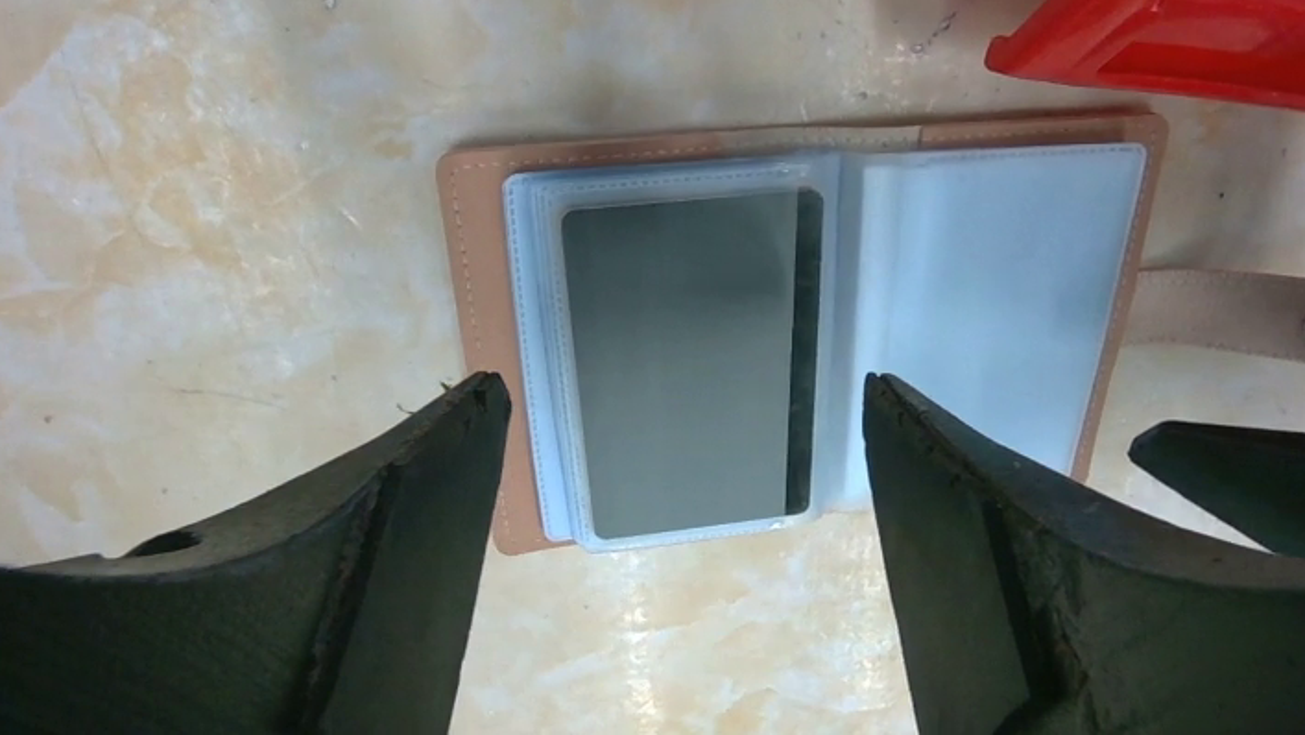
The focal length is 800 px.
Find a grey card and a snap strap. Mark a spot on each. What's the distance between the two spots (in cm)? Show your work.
Grey card: pixel (682, 366), depth ≈ 17.8 cm
Snap strap: pixel (1263, 320), depth ≈ 19.7 cm
Offset across the image ≈ 14.6 cm
Depth offset = 19.7 - 17.8 = 1.9 cm
Straight-line distance = √(offset across the image² + depth offset²) = √(14.6² + 1.9²) = 14.7 cm
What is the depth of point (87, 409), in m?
0.176
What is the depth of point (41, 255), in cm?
16.1
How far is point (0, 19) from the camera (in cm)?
14.3
